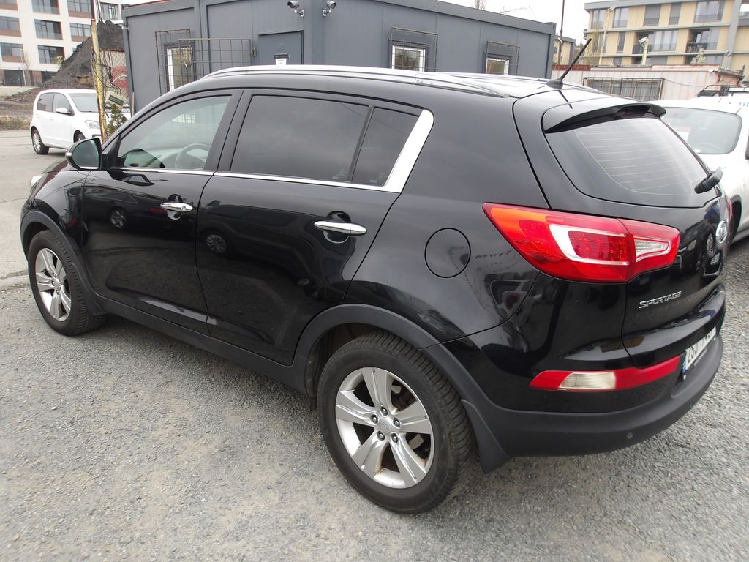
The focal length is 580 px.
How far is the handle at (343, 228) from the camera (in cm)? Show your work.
Endpoints: (314, 226), (366, 230)
Real size ≈ 18.7 cm
Size in pixels = sqrt((366 - 314)^2 + (230 - 226)^2) = 52 px
Depth = focal length * real size / size in pixels = 580 * 18.7 / 52 = 208.6 cm
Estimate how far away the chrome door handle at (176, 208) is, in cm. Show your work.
Endpoints: (160, 207), (193, 208)
Real size ≈ 14.7 cm
Size in pixels = sqrt((193 - 160)^2 + (208 - 207)^2) = 33 px
Depth = focal length * real size / size in pixels = 580 * 14.7 / 33 = 258.4 cm
